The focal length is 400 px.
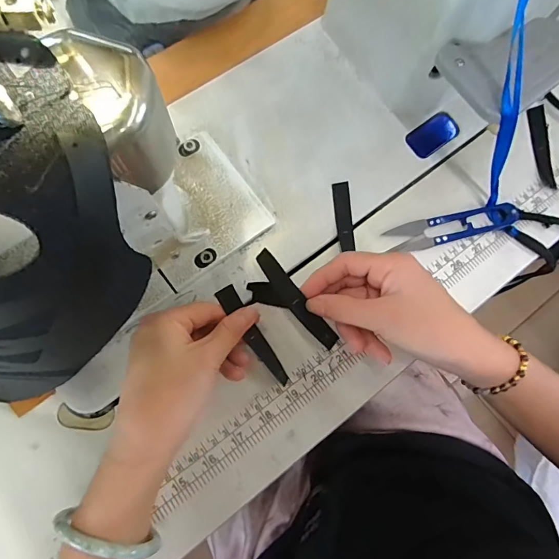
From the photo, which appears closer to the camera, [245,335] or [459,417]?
[245,335]

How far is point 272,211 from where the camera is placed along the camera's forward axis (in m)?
0.345

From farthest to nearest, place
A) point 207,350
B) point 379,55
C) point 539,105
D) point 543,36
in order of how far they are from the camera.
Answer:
point 539,105
point 379,55
point 543,36
point 207,350

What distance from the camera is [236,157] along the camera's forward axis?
0.351m

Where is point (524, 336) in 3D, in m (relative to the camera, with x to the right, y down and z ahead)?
(0.805, 0.190, 1.294)

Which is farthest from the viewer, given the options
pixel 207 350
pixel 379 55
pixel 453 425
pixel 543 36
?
pixel 453 425

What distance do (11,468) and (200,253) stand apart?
0.209 m

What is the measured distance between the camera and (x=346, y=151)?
1.189 ft

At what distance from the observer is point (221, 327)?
0.905 ft

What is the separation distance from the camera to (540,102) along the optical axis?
0.393 meters

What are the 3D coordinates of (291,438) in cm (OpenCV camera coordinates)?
(0.9, 12.0, 30.0)

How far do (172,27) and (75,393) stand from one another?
0.317 meters

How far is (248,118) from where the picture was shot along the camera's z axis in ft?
1.174

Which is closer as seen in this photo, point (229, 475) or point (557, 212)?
point (229, 475)

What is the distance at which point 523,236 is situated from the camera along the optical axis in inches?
13.62

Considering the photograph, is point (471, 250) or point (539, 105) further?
point (539, 105)

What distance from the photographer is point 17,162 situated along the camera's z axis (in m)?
0.138

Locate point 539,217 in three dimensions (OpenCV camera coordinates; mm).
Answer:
(229, -54, 349)

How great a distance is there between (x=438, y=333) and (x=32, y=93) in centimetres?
24.5

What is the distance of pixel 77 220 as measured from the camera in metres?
0.158

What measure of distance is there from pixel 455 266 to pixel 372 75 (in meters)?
0.185

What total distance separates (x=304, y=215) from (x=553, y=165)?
24.5 centimetres
